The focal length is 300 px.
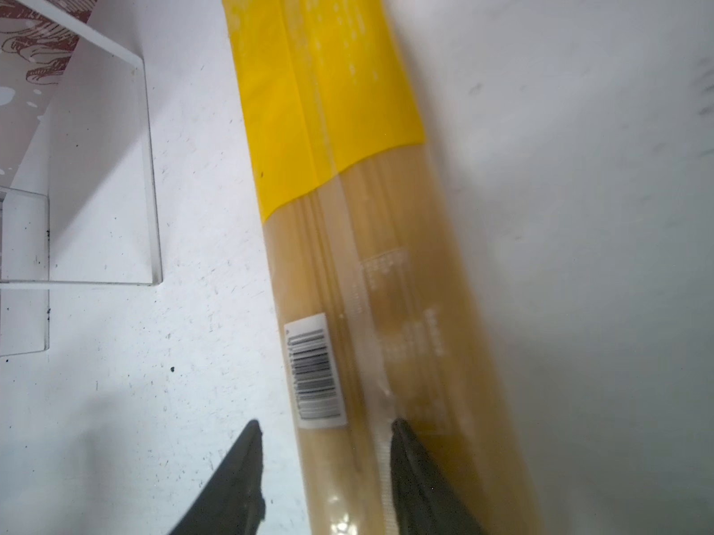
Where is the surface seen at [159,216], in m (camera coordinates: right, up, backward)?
(-0.159, 0.039, -0.225)

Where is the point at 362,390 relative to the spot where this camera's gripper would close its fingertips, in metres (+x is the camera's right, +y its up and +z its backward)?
(0.012, 0.009, -0.011)

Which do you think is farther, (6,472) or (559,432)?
(6,472)

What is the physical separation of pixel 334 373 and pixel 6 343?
0.692 meters

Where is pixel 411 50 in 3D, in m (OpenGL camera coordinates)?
(0.022, 0.086, -0.128)

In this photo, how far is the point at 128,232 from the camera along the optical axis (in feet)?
0.823

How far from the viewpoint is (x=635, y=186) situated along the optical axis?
9.3 centimetres

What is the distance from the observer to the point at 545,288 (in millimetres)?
103

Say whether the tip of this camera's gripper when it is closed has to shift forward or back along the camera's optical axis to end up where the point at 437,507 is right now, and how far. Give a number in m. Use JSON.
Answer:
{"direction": "back", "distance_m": 0.030}

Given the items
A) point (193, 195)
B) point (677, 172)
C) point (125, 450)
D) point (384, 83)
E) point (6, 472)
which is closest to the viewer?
point (677, 172)

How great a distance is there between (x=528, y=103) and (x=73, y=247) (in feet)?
1.461

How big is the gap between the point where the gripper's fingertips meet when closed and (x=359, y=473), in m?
0.023

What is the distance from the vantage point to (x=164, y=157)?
227 millimetres

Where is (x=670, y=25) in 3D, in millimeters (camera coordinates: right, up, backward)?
(86, 63, -91)

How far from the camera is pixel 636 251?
0.093 metres

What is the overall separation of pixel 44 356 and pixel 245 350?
391mm

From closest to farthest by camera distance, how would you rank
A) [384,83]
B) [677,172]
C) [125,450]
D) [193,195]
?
[677,172] → [384,83] → [193,195] → [125,450]

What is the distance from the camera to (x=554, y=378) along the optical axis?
10.1 centimetres

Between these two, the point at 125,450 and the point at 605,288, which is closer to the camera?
the point at 605,288

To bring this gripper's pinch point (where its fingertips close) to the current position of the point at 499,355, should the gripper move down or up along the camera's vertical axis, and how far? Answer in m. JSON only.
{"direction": "up", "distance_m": 0.021}

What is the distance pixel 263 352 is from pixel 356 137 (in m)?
0.115

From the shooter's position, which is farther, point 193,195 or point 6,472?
point 6,472

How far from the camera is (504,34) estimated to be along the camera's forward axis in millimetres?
111

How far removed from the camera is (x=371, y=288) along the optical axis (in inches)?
4.18

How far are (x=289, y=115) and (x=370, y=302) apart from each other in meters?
0.082

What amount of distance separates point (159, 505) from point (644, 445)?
0.887 ft

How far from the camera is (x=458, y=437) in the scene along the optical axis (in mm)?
95
